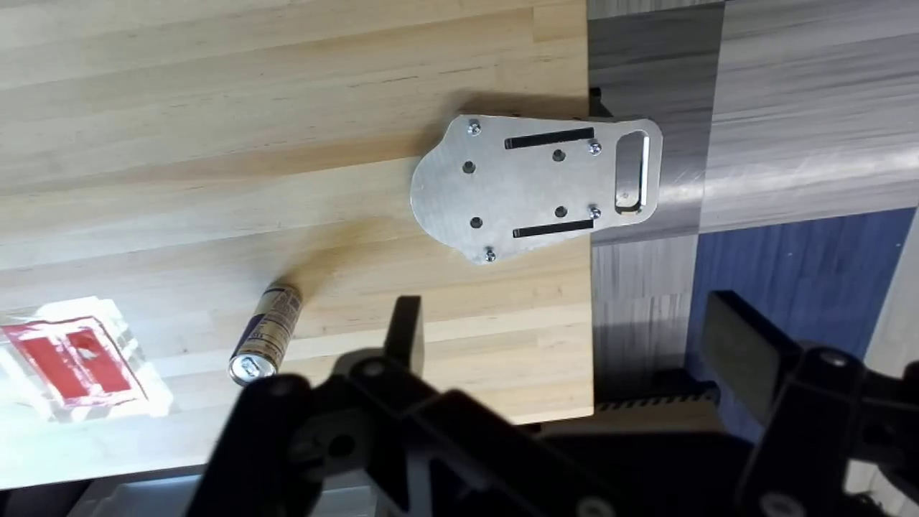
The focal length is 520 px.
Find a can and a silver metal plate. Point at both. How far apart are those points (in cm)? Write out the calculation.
Can: at (256, 357), depth ≈ 56.2 cm
Silver metal plate: at (496, 194), depth ≈ 59.9 cm
Gap in the image plane ≈ 31.5 cm
Depth gap = 59.9 - 56.2 = 3.7 cm
Total distance = √(gap in the image plane² + depth gap²) = √(31.5² + 3.7²) = 31.7 cm
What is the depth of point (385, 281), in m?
0.677
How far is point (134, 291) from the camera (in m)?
0.671
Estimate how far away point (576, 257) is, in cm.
66.8
